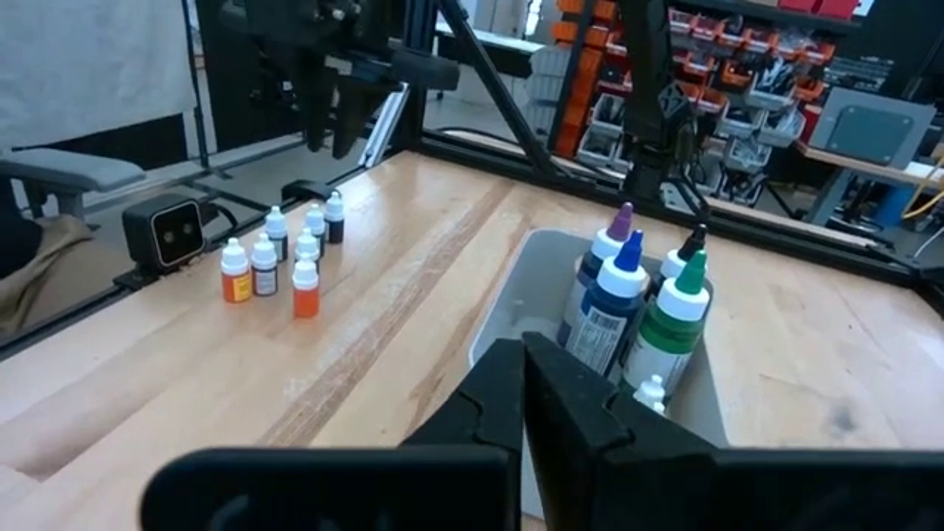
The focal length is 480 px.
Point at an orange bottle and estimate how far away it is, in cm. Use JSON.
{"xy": [306, 297], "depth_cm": 34.8}
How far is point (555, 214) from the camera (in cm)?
61.9
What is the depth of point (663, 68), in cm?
56.2
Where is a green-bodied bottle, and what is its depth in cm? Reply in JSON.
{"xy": [673, 322], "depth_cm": 28.7}
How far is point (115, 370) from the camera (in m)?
0.281
